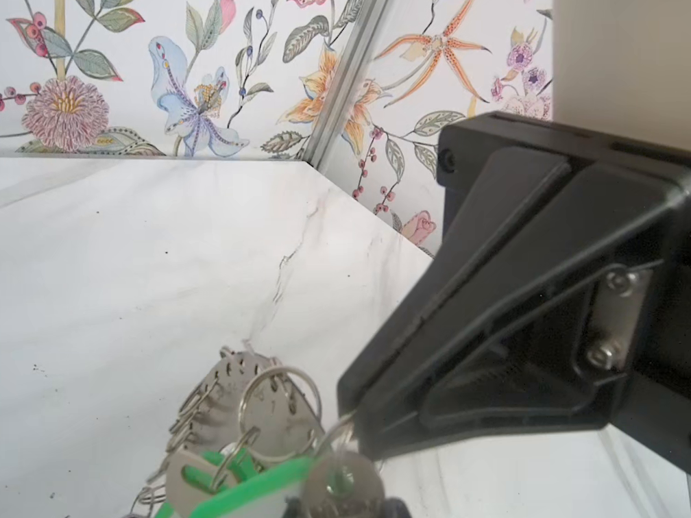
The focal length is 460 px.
Which one is more distant from the lens: point <212, 265> or point <242, 198>? Tell me briefly.
Farther: point <242, 198>

Which one is more distant from the lens: point <196, 53> or point <65, 107>? Tell me briefly.
Farther: point <196, 53>

Which one is more distant from the lens: point <66, 487> or point <31, 192>? Tell me briefly.
Farther: point <31, 192>

How far is point <667, 105> from me, looking through this camera? Tell me briefly.
113 mm.

Kindly provide the distance between point <66, 487> and point <31, 192>. Tell me briefly.
roughly 290 mm

Kindly provide the distance between point <196, 53> and point <242, 198>. Tell me briefly.
approx 185 mm

I'd like to know the distance between point <667, 105> and point <65, 107>. Tell me briefly.
574 mm or so.

